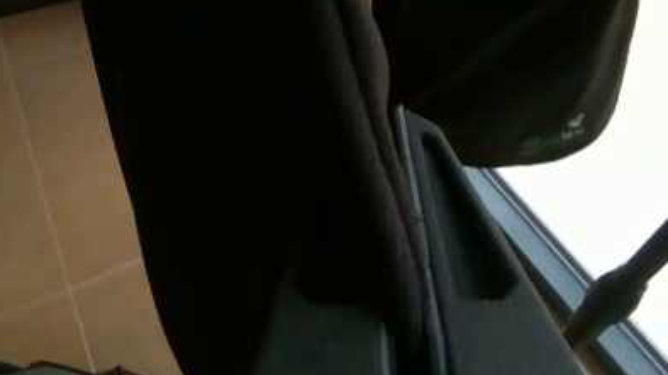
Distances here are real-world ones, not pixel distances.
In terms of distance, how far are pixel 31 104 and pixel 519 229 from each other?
1399mm

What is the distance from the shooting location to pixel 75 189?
141.2 centimetres

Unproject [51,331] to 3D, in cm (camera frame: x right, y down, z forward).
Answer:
(-60.7, 31.0, 119.3)

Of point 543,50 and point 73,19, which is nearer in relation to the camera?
point 543,50

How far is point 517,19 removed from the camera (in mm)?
495

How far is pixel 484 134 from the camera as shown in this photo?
62.7 centimetres

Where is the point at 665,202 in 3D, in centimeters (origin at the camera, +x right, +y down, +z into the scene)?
(67.7, 3.1, 109.7)

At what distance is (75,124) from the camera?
5.053ft

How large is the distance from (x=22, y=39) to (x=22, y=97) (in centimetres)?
27.8

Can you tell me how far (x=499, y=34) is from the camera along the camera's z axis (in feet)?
1.671

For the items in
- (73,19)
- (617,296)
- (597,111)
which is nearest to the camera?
(617,296)

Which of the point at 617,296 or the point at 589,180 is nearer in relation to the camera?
the point at 617,296

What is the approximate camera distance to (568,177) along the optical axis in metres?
1.333

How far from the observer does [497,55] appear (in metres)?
0.529

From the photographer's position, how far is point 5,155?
146.2cm

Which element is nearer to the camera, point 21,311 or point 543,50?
point 543,50

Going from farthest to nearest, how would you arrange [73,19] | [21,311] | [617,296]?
[73,19] → [21,311] → [617,296]

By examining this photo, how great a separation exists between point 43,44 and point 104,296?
0.951 metres

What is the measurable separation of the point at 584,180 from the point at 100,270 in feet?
3.801

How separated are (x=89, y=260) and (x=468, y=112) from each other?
103.7cm

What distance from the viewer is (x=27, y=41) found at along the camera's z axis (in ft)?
5.694

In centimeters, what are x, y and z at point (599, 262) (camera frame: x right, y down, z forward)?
(60.7, 17.0, 124.2)

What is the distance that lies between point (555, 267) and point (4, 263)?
128.4 centimetres
